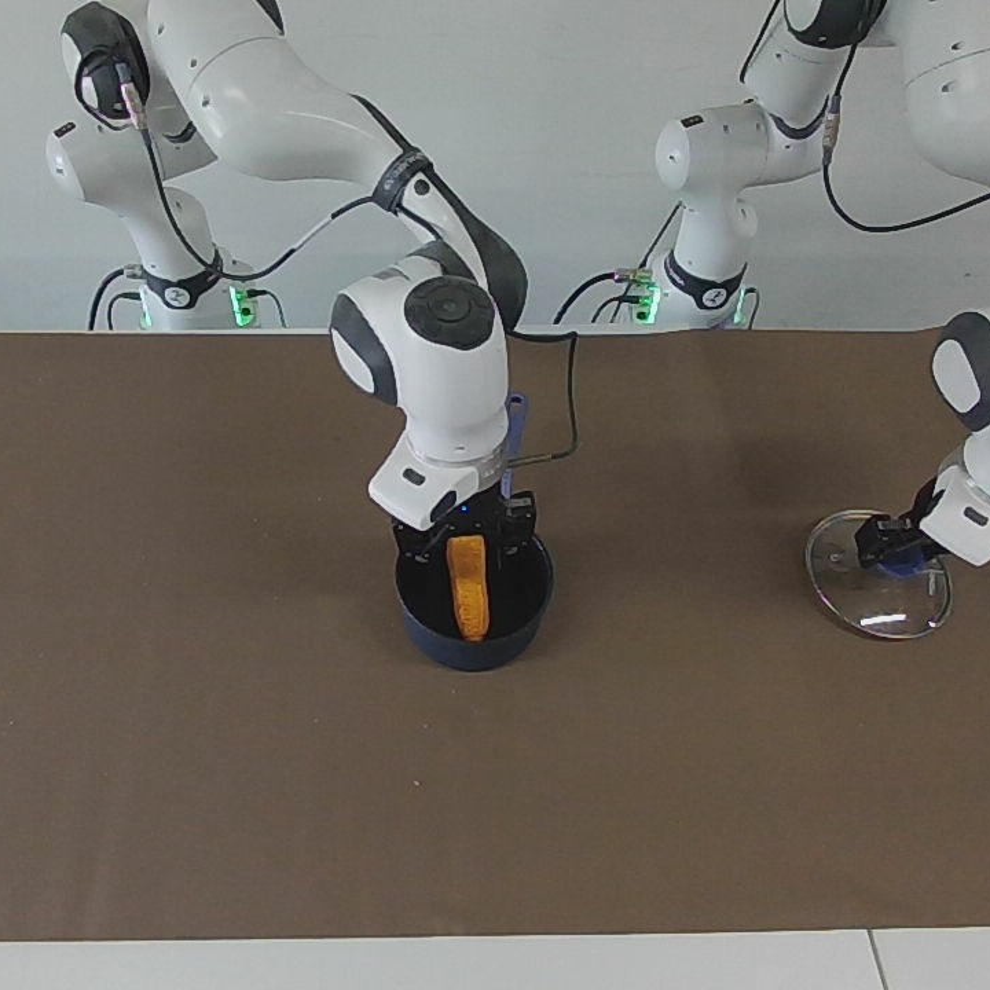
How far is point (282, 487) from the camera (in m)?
1.077
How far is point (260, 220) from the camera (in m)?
1.823
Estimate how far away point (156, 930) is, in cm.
77.7
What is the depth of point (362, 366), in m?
0.690
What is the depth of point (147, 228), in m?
1.184
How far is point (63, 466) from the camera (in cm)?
108.6
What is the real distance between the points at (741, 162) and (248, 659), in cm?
89.2
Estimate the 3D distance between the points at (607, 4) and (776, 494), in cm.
96.1
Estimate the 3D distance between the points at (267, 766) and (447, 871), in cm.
21.0
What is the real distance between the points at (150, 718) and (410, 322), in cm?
53.9
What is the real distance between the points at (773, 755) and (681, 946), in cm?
21.9
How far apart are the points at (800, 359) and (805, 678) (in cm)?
50.4
